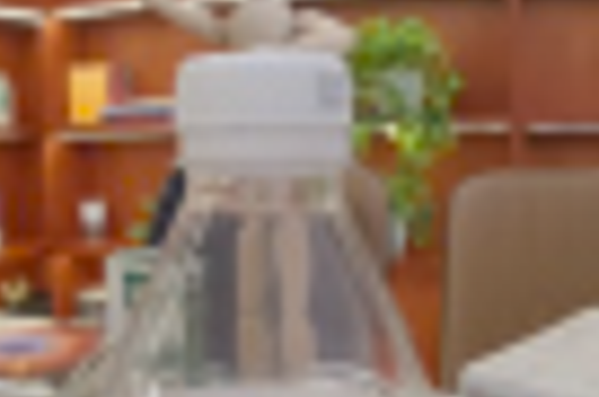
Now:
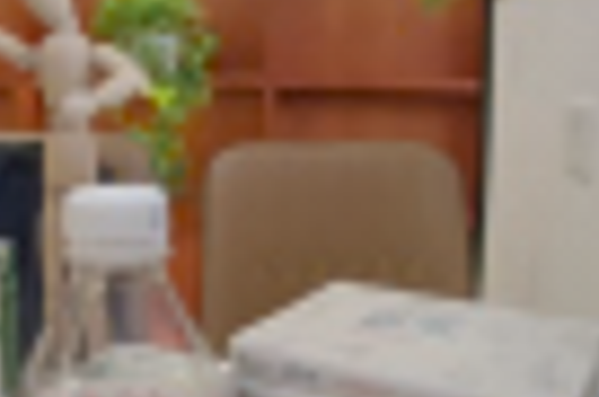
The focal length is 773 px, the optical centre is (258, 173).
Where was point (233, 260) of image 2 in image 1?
[476, 299]
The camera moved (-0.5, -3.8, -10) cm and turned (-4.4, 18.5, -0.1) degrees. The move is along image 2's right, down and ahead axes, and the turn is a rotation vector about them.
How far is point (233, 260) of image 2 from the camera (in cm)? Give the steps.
In image 1: (476, 299)
Lens distortion: too large to triangulate
Depth ≈ 106.8 cm
